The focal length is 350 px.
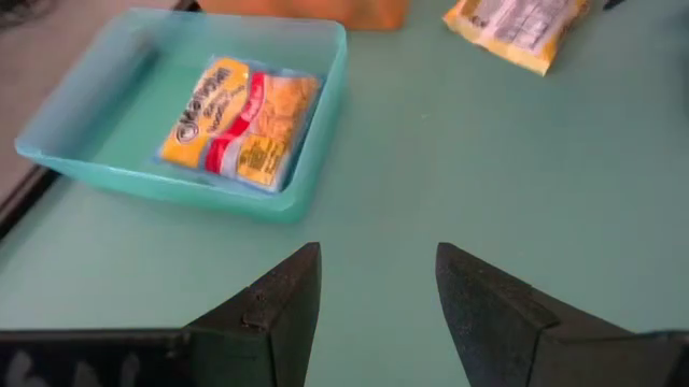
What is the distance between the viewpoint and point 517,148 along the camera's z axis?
31.3cm

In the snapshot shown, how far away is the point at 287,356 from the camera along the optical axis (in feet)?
0.232

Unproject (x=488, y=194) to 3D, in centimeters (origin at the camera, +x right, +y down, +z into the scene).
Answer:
(12.0, -0.2, 29.8)

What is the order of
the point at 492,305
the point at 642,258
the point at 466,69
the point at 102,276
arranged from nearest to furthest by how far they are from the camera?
the point at 492,305 → the point at 642,258 → the point at 102,276 → the point at 466,69

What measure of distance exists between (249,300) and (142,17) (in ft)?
1.352

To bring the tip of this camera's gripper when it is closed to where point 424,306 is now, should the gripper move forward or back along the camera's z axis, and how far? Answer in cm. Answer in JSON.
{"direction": "forward", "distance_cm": 15.5}

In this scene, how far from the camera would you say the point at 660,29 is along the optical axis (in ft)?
1.155

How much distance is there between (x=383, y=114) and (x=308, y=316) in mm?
288

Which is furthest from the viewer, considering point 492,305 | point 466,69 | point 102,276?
point 466,69

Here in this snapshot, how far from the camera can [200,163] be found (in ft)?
0.970

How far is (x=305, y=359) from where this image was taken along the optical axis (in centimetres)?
8.7

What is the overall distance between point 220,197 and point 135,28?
0.800 feet

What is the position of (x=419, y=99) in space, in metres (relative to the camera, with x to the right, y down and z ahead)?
(0.072, -0.098, 0.350)

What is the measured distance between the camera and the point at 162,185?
277 millimetres

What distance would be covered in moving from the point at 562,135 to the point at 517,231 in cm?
10.6

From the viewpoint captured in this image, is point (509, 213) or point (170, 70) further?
point (170, 70)

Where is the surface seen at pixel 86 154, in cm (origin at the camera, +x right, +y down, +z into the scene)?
(-26.6, -4.3, 35.2)

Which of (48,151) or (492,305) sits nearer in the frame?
(492,305)

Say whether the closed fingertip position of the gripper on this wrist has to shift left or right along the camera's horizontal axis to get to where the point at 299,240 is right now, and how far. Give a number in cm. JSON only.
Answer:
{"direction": "left", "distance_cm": 5.1}

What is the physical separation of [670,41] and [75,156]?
60.1cm

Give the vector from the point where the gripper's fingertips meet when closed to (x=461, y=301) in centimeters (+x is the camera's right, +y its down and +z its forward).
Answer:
(1.8, 0.7, -2.3)

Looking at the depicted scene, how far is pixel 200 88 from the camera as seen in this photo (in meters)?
0.322

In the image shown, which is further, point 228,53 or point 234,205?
point 228,53

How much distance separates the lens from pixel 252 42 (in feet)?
1.148

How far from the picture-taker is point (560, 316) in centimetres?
6.2

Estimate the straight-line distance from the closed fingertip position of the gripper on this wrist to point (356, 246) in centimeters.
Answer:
18.4

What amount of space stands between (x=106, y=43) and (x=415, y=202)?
34.8 centimetres
